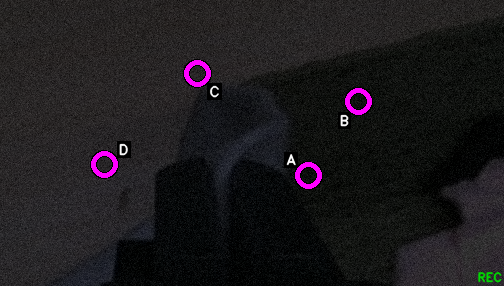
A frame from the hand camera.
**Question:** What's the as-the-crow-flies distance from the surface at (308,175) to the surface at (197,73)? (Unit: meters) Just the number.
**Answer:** 0.104

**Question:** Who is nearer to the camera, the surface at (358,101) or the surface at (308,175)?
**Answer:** surface at (358,101)

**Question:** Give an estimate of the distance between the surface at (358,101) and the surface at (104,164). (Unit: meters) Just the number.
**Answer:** 0.160

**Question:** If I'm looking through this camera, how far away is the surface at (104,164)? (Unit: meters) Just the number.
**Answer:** 0.377

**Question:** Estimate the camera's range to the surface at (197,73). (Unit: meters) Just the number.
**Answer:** 0.418

